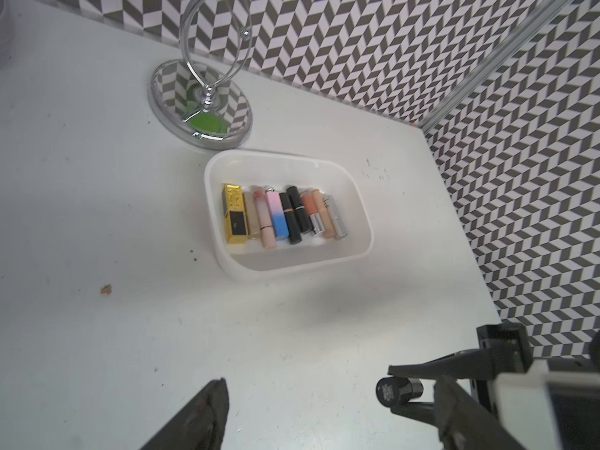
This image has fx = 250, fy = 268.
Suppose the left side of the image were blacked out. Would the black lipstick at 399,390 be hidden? no
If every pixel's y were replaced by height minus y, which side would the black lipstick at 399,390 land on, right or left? right
